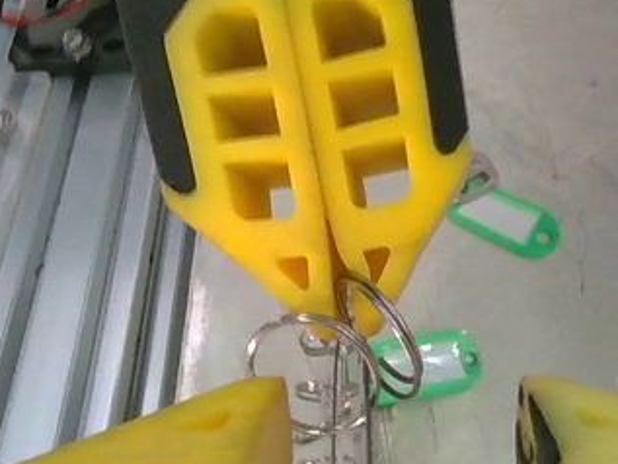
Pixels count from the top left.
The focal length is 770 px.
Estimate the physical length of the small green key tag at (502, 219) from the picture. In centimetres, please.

around 3.8 cm

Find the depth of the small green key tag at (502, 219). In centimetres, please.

around 31.1 cm

